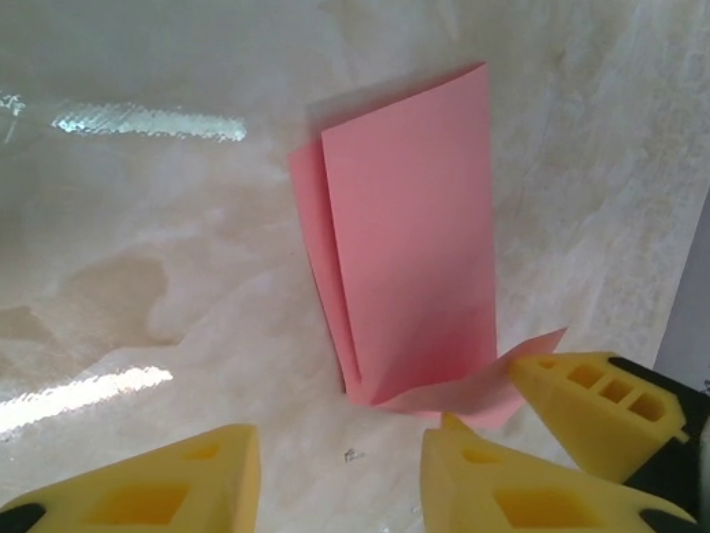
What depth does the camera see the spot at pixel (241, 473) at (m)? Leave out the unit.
0.079
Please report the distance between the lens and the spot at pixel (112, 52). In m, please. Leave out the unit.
0.107
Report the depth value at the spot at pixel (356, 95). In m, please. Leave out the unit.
0.159
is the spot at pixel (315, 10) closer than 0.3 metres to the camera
yes
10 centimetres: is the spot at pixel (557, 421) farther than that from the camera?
yes
